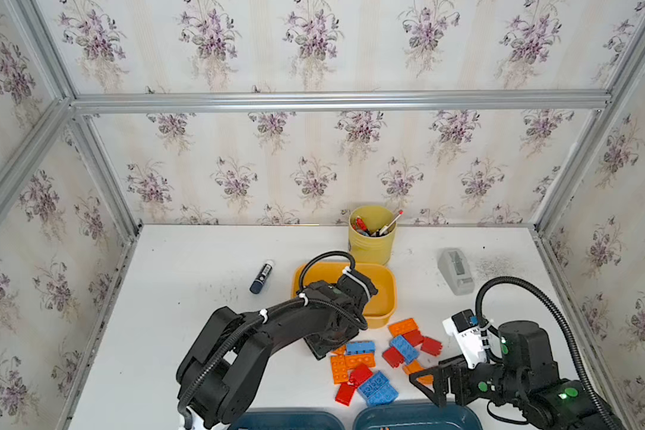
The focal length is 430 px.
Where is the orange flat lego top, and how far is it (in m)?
(405, 326), 1.019 m
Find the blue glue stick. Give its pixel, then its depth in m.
(262, 275), 1.095 m
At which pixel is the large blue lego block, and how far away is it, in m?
(375, 388), 0.911 m
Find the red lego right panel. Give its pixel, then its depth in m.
(413, 337), 0.987 m
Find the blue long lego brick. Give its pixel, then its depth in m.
(410, 353), 0.962 m
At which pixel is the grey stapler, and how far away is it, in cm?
(453, 263), 112.5 cm
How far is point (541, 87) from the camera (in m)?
0.996
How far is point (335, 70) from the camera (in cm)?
96.3
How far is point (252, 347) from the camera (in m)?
0.540
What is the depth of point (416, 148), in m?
1.112
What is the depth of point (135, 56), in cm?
91.4
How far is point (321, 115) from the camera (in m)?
1.038
